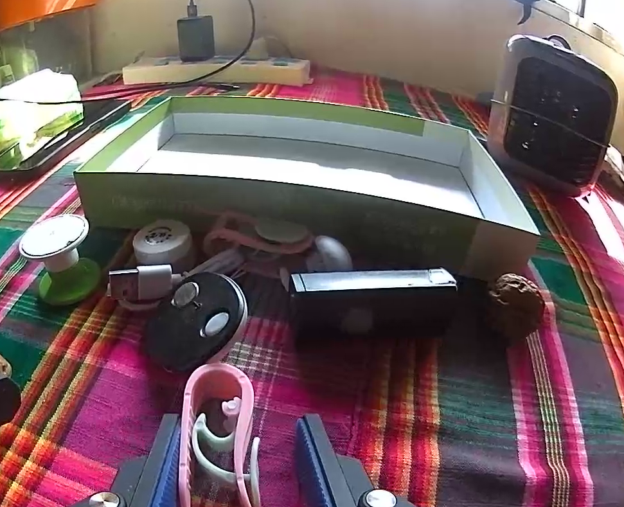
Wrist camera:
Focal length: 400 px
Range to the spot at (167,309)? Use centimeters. 14.1
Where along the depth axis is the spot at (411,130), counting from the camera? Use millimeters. 297
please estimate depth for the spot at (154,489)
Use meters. 0.069
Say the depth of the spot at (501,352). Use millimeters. 162
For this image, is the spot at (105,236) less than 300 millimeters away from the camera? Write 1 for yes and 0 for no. 1
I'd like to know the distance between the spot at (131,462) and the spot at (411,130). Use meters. 0.291
